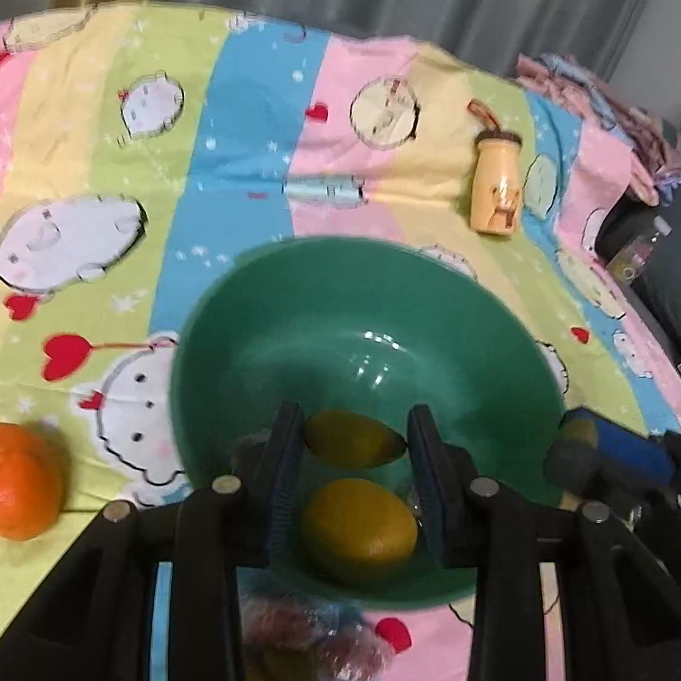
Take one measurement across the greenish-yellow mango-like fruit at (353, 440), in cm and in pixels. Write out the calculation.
Actual size: about 1.8 cm
Edge pixels: (345, 469), (361, 414)
Apparent size = sqrt((361 - 345)^2 + (469 - 414)^2) = 57 px
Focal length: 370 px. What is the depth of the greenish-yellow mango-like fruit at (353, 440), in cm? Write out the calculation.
Distance from the camera = focal length * actual size / apparent size = 370 * 1.8 / 57 = 11.7 cm
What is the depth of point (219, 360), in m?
0.188
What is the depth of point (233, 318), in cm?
19.7
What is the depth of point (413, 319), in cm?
26.3
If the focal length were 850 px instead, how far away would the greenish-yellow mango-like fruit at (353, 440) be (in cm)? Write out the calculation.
Distance from the camera = focal length * actual size / apparent size = 850 * 1.8 / 57 = 26.8 cm
